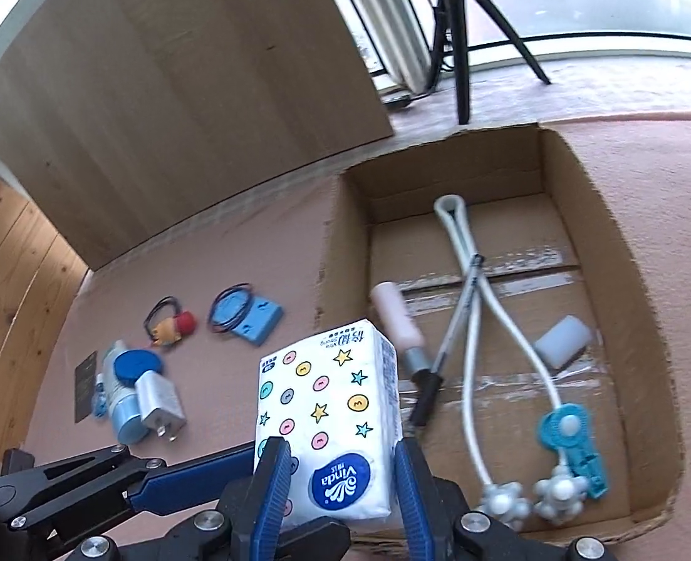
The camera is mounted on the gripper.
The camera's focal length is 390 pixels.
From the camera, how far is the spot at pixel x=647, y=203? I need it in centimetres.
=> 23.5 centimetres
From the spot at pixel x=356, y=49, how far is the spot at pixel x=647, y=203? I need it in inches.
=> 12.2 inches
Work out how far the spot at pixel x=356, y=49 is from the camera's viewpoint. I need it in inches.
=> 14.1 inches
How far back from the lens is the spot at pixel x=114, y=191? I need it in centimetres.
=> 48.2 centimetres
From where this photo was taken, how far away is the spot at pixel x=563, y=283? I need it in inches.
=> 8.8 inches
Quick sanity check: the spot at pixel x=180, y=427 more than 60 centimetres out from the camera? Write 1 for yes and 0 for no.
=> 0
